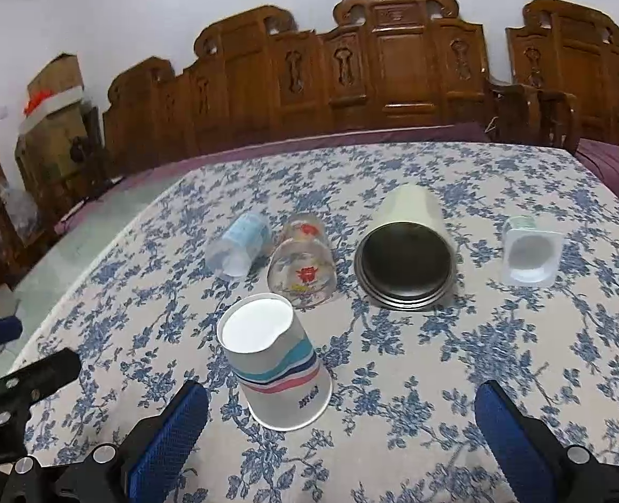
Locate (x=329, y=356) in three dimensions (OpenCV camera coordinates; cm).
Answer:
(1.7, 9.0, 27.4)

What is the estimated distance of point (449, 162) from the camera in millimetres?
588

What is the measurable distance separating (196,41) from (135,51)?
470mm

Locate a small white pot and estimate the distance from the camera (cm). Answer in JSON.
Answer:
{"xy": [529, 249], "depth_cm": 27.1}

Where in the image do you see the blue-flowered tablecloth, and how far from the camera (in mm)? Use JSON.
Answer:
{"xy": [584, 360], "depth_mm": 197}

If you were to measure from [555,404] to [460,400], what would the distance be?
0.261 feet

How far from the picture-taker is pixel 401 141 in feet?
3.579

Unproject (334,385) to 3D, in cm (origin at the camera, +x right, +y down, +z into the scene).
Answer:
(1.9, 10.6, 24.9)

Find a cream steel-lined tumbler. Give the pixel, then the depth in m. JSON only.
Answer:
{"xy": [408, 252], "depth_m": 0.305}

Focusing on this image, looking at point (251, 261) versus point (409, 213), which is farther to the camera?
point (251, 261)

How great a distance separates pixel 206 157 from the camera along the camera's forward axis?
1.513 metres

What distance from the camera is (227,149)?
5.073 feet

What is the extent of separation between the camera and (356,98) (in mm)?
1293

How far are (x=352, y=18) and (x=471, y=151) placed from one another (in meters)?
0.981

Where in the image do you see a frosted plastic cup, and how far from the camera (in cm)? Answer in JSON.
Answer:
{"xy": [238, 248], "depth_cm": 37.7}

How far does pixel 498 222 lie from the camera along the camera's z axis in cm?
38.9

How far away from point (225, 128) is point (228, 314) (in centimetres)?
149.3

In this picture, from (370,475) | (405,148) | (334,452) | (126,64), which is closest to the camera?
(370,475)

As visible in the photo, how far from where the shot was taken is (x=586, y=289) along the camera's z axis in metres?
0.259

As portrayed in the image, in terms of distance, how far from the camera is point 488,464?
161mm

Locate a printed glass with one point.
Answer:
(302,268)

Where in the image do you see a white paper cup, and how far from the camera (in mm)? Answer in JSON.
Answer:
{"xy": [278, 366], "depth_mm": 194}
